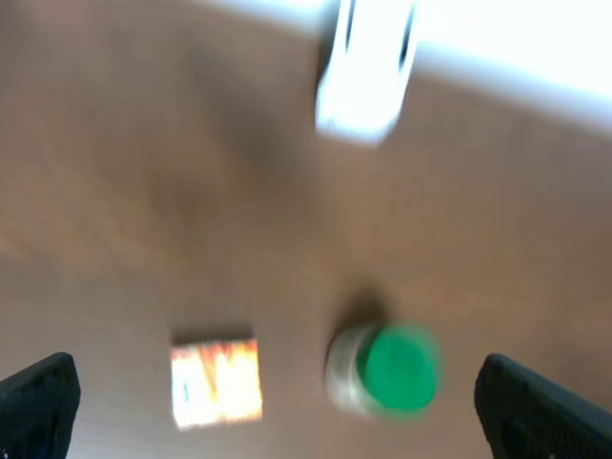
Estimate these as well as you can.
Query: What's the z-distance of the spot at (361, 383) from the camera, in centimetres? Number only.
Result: 32.9
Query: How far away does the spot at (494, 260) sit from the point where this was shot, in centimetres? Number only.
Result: 49.5
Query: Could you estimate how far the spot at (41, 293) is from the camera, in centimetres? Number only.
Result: 32.6
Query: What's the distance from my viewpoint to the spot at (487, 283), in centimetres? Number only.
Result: 48.3
